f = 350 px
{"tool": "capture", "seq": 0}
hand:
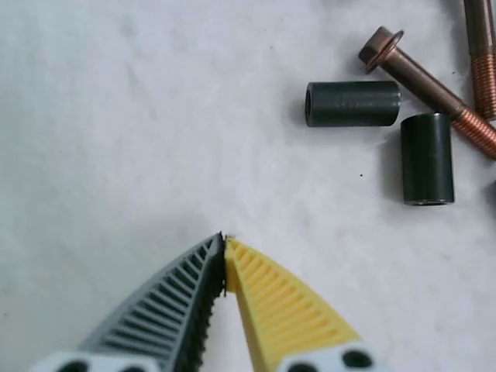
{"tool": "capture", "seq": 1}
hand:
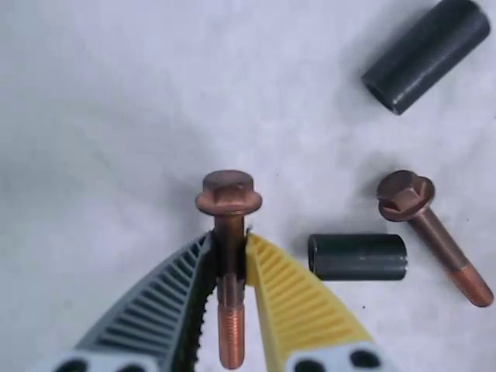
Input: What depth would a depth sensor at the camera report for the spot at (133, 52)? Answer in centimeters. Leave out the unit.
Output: 12.3
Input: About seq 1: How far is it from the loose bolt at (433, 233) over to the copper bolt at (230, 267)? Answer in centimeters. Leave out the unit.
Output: 7.9
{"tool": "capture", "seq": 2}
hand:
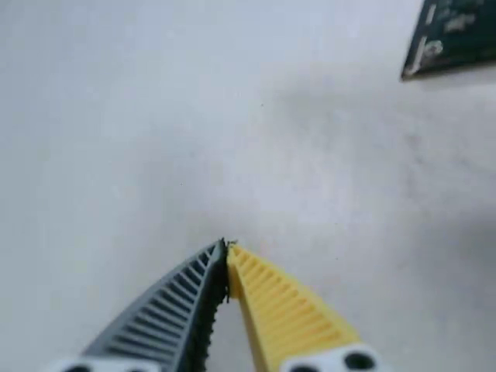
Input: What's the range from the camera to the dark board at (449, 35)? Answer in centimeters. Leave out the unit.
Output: 19.0
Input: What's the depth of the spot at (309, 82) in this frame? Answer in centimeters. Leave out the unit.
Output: 20.8
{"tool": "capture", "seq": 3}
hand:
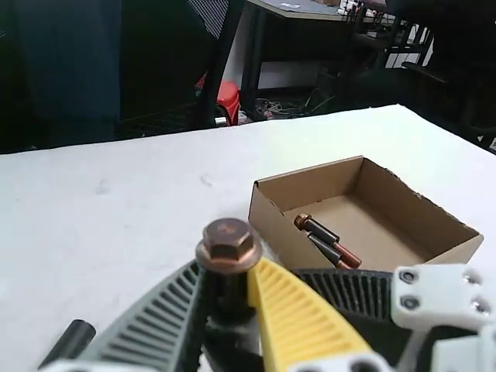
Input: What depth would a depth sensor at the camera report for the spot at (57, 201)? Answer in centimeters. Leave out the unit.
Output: 44.3
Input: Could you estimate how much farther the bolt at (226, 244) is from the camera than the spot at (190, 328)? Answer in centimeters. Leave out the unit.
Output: 2.3
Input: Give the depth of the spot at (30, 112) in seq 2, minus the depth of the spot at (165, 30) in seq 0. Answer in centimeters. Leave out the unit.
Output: 10.3
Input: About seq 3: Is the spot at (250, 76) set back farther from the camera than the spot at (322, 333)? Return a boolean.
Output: true
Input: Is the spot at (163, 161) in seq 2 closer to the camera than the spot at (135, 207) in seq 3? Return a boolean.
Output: true
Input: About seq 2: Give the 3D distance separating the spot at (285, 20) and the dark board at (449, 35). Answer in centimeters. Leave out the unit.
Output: 10.0
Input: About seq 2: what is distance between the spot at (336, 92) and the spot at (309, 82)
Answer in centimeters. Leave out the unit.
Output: 1.9
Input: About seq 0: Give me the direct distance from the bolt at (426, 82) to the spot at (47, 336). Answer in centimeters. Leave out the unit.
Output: 20.3
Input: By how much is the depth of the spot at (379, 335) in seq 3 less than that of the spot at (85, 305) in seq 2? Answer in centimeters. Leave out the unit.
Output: 7.0
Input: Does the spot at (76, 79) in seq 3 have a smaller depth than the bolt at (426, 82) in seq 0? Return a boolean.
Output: false
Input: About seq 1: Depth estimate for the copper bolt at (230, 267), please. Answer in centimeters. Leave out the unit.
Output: 12.2
